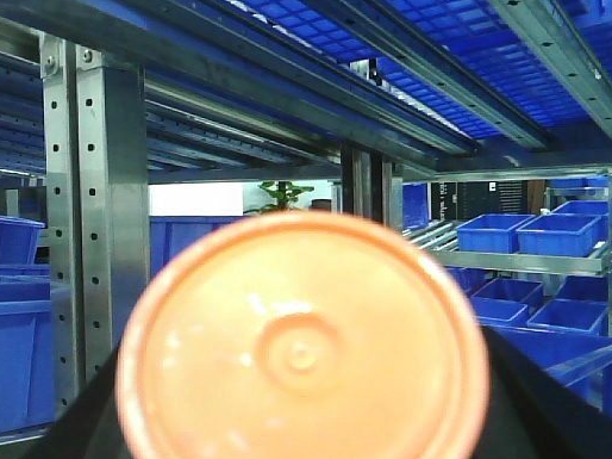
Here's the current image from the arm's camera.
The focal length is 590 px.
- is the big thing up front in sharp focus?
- no, it's blurry
- What distance is the spot at pixel (224,45) from the camera at in inches?
- 25 in.
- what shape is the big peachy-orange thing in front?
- round, like a wide oval
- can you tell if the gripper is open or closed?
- no, there aren't any clear fingers or jaws in view to judge that from.
- i need the depth for the spot seen at (301,347)
(Unit: inches)
- 3 in.
- Quick check: how far is the spot at pixel (500,81) from the spot at pixel (430,416) in inches?
- 31 in.
- I want to know how far the spot at pixel (343,332) is from the camera. (Unit: inches)
- 3 in.
